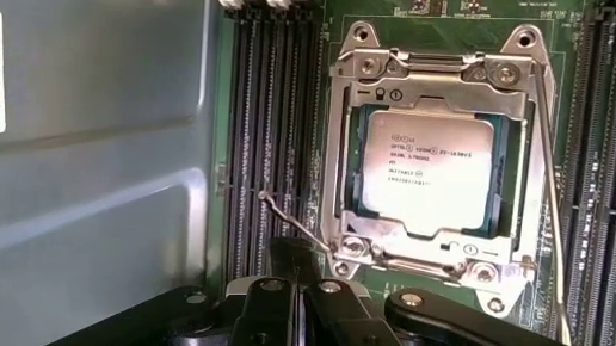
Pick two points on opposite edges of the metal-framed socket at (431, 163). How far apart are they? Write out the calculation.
Physical span ≈ 7.5 cm
Edge pixels: (325, 155), (544, 173)
Span in pixels = √((544 − 325)² + (173 − 155)²) = 220 px
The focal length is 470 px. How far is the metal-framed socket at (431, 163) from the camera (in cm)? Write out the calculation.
Distance from the camera = focal length × physical span ÷ span in pixels = 470 × 7.5 ÷ 220 = 16.0 cm
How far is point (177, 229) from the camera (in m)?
0.203
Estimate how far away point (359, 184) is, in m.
0.178
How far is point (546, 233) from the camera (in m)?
0.158
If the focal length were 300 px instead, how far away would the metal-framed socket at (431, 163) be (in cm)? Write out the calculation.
Distance from the camera = focal length × physical span ÷ span in pixels = 300 × 7.5 ÷ 220 = 10.2 cm
